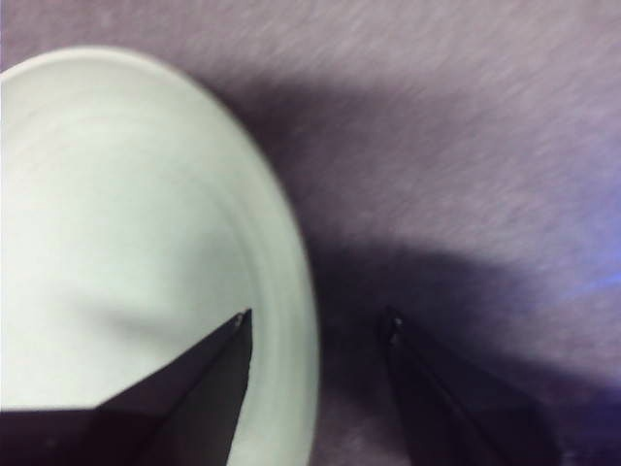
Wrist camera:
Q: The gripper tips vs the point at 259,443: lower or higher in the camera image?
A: higher
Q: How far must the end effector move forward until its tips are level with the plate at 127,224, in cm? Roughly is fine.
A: 4 cm
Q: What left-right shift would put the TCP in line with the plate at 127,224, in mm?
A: left 71 mm
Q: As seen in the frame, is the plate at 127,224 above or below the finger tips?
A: above
